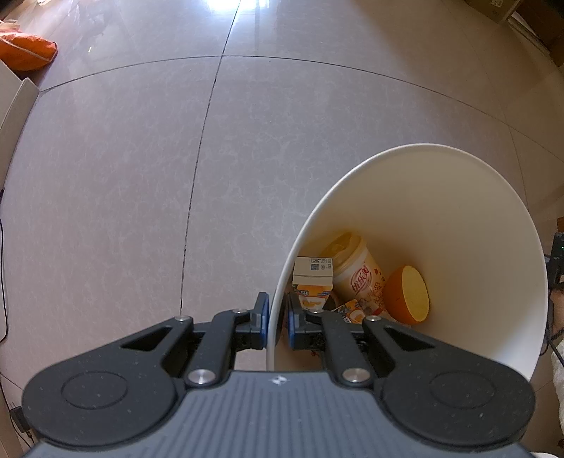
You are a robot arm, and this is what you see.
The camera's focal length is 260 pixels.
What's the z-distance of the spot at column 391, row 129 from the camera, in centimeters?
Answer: 38.9cm.
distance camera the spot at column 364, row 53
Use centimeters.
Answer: 41.0cm, roughly.
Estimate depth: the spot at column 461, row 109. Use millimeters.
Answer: I'd say 413mm.
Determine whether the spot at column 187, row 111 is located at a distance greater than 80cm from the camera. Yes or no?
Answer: No.
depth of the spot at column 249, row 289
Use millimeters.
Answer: Roughly 334mm from the viewpoint.
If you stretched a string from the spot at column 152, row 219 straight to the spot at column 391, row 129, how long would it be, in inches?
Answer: I get 15.9in.
